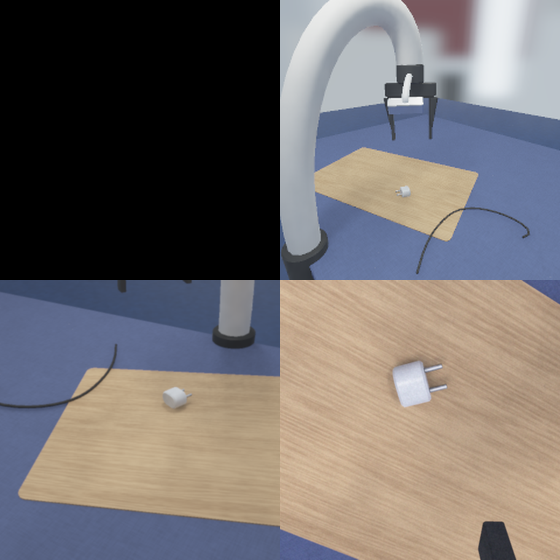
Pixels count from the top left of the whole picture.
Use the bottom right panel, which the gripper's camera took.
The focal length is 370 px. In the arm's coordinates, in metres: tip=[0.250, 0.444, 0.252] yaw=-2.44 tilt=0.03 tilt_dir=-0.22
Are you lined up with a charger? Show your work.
Charger: pixel (414, 383)
Going straight down, the gripper lands at: (385, 357)
Offset right in the picture ≈ 0.025 m
Offset up in the picture ≈ -0.012 m
Picture right, in the arm's axes = (cos(yaw), sin(yaw)) = (cos(-2.44), sin(-2.44)) = (-0.764, -0.645)
Picture up, in the arm's axes = (-sin(yaw), cos(yaw)) = (0.645, -0.764)
Move = offset right · picture right + offset up · picture up = 0.025 · (-0.764, -0.645) + (-0.012) · (0.645, -0.764) = (-0.027, -0.007) m
Target = tip + move = (0.250, 0.444) + (-0.027, -0.007) = (0.223, 0.437) m
Length of the move = √((-0.027)² + (-0.007)²) = 0.028 m
Lined up (within 0.02 m)? 0.028 ≥ 0.02, so no
